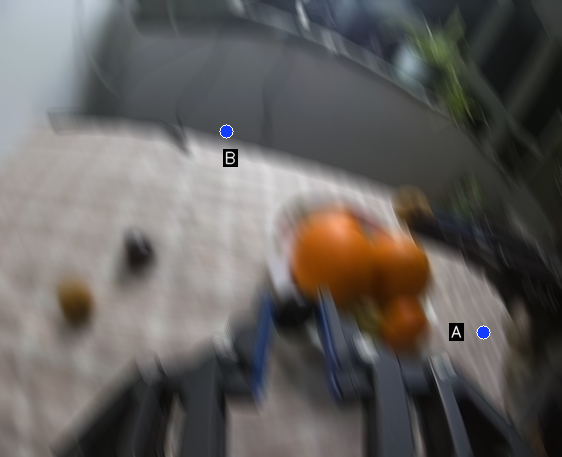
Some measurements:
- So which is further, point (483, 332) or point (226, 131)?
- point (226, 131)
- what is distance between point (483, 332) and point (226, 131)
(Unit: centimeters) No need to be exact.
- 65 centimeters
